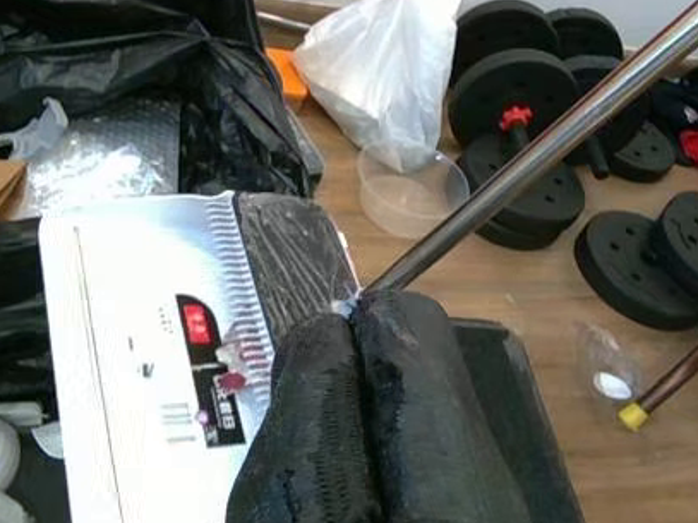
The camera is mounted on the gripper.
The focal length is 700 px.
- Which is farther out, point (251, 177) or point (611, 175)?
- Point (611, 175)
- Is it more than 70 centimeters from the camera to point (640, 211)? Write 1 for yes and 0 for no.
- 1
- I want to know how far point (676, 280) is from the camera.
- ~105.4 centimeters
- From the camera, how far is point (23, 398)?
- ~64.2 centimeters
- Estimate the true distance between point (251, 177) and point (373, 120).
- ~39.2 centimeters
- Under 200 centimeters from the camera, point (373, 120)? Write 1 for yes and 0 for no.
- 1
